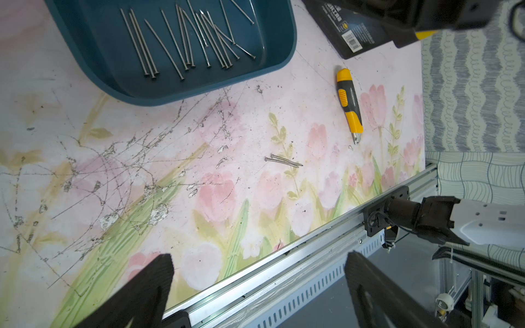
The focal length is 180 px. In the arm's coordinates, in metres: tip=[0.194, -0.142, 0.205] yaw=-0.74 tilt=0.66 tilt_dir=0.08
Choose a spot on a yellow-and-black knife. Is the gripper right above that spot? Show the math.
Yellow-and-black knife: at (349, 105)
Going straight down, the gripper lands at: (197, 197)
Offset right in the image ~ 0.302 m
Offset up in the image ~ 0.155 m
Image right, in the arm's axes = (cos(yaw), sin(yaw)) = (cos(-0.74), sin(-0.74)) = (0.738, -0.674)
Image up, in the arm's axes = (-sin(yaw), cos(yaw)) = (0.674, 0.738)
Move = offset right * image right + offset up * image up = 0.302 * (0.738, -0.674) + 0.155 * (0.674, 0.738) = (0.327, -0.089) m
Goal = tip + move = (0.194, -0.142) + (0.327, -0.089) = (0.521, -0.231) m
Distance to move = sqrt(0.327**2 + (-0.089)**2) = 0.339 m
Lined up (within 0.02 m)? 0.339 >= 0.02, so no
